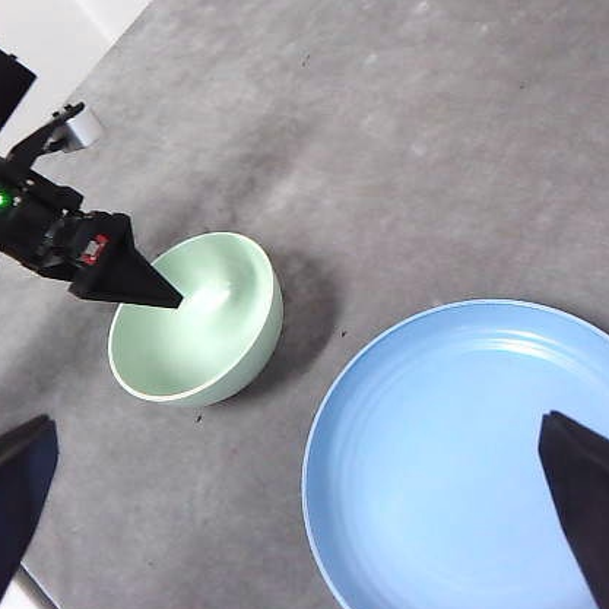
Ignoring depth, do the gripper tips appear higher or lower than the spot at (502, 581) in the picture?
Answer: higher
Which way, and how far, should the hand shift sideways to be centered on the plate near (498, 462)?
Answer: right 4.4 in
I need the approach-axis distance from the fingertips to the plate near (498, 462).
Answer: approximately 7.9 in
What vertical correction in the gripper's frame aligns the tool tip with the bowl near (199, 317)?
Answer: down 5.8 in
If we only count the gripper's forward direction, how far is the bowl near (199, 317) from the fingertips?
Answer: approximately 14.6 in
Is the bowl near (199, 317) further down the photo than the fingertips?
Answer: no
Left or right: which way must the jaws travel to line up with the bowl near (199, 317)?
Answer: left
